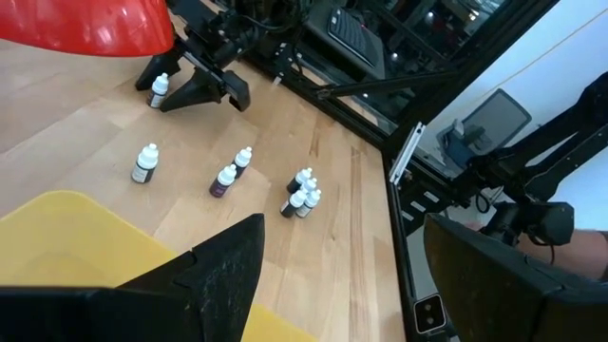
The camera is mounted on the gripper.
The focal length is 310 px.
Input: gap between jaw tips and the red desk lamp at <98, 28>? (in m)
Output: That's about 0.174 m.
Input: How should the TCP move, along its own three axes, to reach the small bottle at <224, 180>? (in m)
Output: The gripper should go 0.104 m left, 0.070 m down and 0.229 m forward.
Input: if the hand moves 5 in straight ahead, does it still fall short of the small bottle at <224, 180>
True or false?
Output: true
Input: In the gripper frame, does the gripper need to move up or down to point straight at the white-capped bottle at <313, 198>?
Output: Move the gripper down.
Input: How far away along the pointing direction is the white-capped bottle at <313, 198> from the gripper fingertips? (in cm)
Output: Roughly 27.6 cm ahead of the tips.
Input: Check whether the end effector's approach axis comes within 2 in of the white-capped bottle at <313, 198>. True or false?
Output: false
